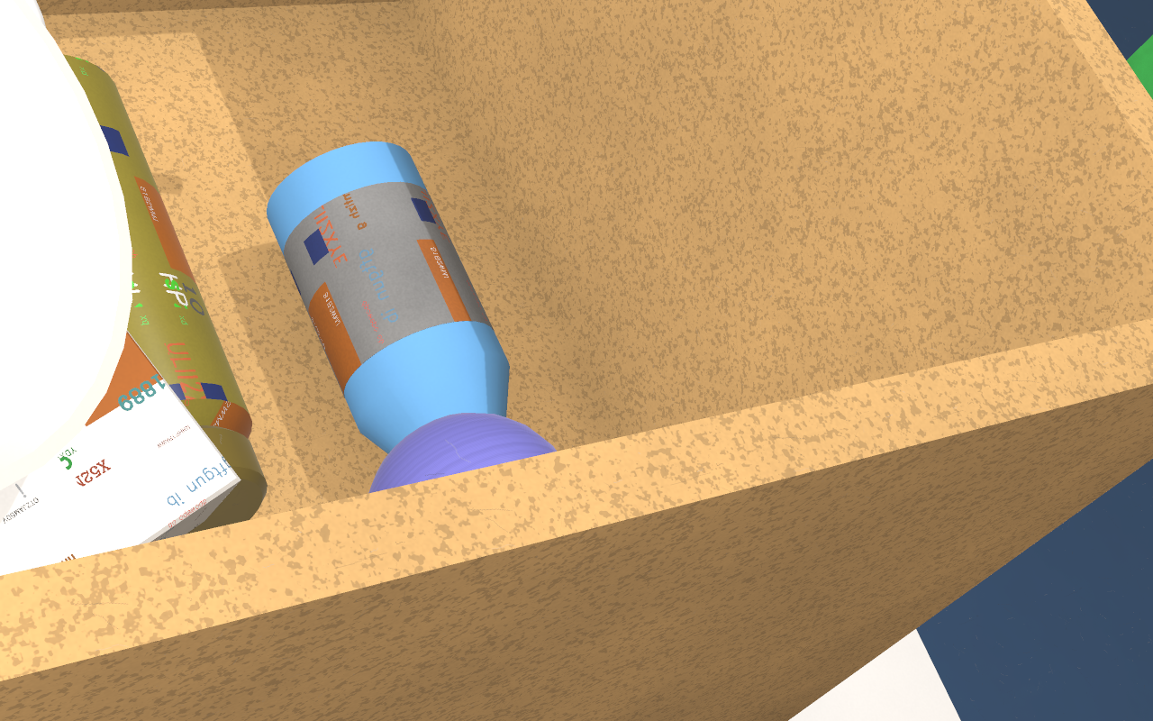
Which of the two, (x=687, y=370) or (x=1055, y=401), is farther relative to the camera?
(x=687, y=370)

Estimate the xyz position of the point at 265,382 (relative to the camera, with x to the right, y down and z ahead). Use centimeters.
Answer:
(-9.2, 0.7, 51.8)

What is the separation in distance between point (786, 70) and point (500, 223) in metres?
0.15

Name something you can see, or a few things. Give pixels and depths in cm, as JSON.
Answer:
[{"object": "bottle", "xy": [386, 292], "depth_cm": 49.9}]

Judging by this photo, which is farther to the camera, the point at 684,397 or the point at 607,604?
the point at 684,397

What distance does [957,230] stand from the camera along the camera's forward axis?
0.43 meters

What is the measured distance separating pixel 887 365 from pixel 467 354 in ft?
0.39

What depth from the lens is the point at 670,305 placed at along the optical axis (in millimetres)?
532

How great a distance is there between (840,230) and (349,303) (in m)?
0.14

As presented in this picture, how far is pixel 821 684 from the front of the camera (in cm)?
50.3

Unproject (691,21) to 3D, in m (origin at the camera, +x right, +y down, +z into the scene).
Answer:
(0.033, -0.097, 0.504)

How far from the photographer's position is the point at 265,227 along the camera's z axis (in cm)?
54.9

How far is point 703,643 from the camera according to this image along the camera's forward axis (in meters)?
0.38

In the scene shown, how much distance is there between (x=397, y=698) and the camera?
0.30 m

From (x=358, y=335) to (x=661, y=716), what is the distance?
0.14 m

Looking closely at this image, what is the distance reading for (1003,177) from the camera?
1.382 feet

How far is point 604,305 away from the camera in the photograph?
0.56 meters

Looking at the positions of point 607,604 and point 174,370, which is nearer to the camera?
point 607,604
